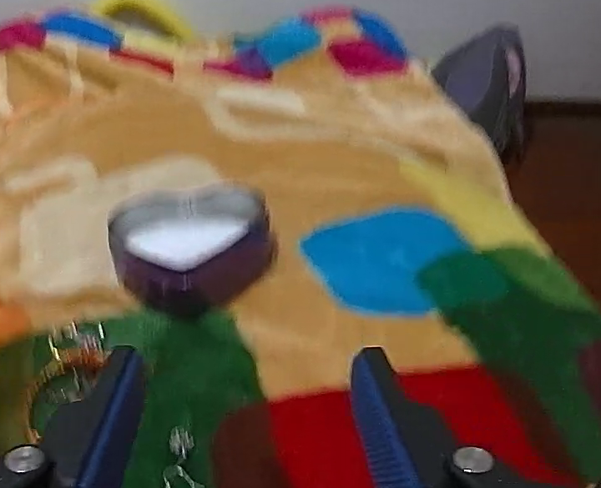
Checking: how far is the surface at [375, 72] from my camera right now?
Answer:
about 751mm
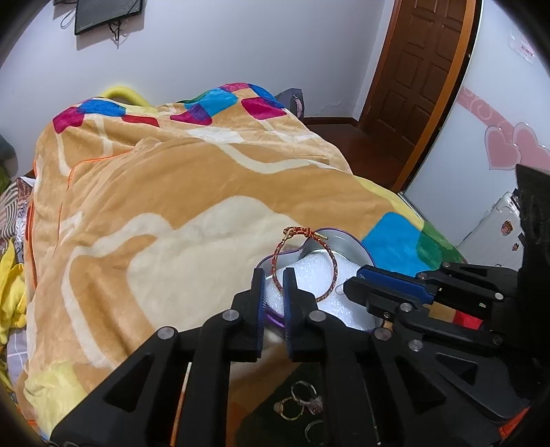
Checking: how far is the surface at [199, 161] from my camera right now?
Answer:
about 235mm
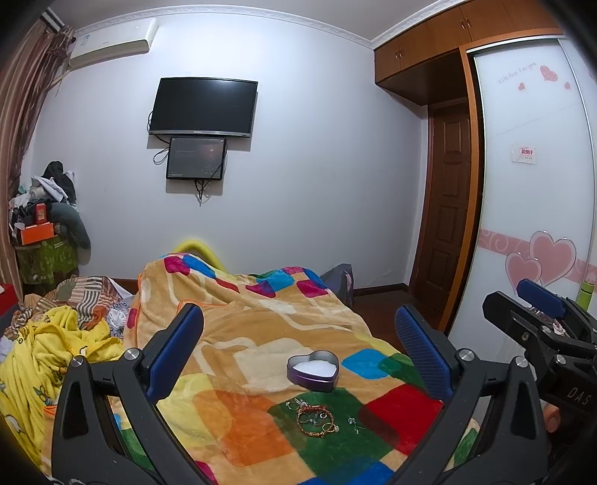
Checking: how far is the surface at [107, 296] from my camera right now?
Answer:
about 747mm
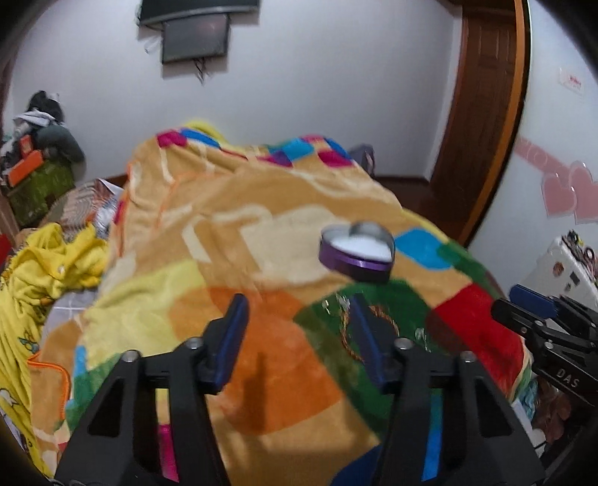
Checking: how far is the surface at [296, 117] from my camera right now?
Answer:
about 1401mm
